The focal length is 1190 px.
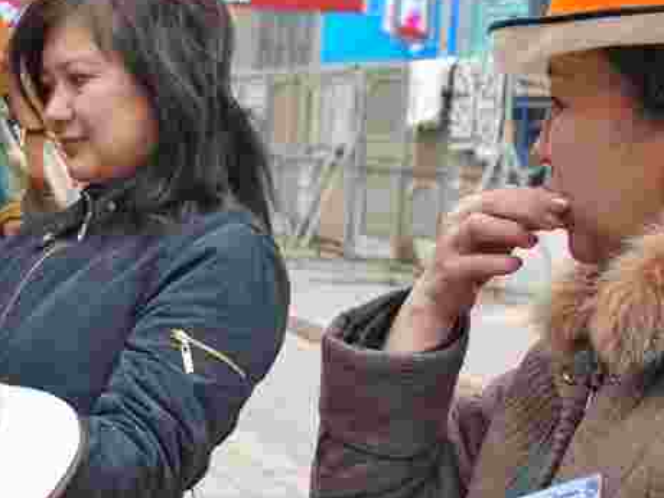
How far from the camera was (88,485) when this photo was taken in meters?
1.23

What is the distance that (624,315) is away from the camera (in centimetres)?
109

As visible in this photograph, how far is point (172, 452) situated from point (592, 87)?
1.98ft

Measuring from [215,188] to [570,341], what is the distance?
62cm

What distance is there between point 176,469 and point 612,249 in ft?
1.78

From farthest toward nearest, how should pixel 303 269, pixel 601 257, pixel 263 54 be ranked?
1. pixel 263 54
2. pixel 303 269
3. pixel 601 257

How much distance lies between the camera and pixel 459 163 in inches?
470

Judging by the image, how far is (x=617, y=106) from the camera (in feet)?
3.94

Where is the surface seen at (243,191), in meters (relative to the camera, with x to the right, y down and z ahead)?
(-0.13, -0.08, 1.76)

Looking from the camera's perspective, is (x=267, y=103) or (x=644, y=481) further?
(x=267, y=103)

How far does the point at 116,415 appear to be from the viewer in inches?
52.5

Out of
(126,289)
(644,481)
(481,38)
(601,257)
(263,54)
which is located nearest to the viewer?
(644,481)

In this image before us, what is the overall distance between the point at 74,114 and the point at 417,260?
36.6 ft

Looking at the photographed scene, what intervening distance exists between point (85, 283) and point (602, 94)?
2.34ft

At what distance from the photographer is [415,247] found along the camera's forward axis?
41.7 feet

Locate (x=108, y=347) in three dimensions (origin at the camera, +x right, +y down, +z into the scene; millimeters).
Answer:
(-286, 126, 1511)

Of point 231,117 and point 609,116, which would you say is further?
point 231,117

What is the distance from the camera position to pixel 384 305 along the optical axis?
56.7 inches

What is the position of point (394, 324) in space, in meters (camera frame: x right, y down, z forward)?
(0.07, 0.09, 1.40)

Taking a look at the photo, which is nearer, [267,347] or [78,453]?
[78,453]

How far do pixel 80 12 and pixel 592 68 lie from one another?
770 mm

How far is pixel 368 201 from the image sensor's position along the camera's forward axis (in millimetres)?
13435

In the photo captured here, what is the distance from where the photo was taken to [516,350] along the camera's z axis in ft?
28.2
